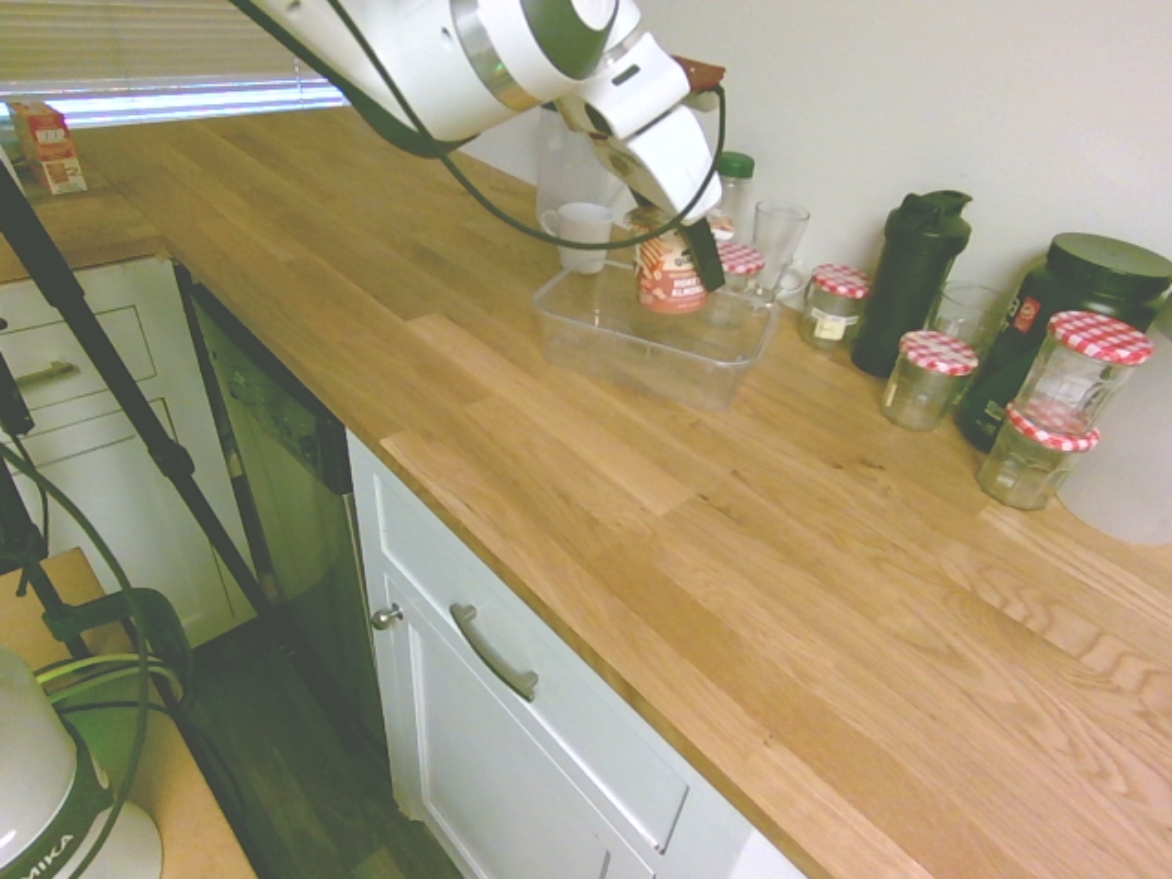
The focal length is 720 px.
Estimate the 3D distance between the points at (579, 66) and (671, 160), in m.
0.105
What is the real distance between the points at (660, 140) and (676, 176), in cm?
2.8
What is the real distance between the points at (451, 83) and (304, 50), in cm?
8.7
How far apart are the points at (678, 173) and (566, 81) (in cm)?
11.2
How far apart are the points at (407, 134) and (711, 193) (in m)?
0.223
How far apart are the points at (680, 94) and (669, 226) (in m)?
0.190
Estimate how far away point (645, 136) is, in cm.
51.7
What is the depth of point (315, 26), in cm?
40.8
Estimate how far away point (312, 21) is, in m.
0.404
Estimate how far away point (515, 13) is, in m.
0.420
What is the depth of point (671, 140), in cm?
51.6
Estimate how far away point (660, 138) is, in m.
0.516
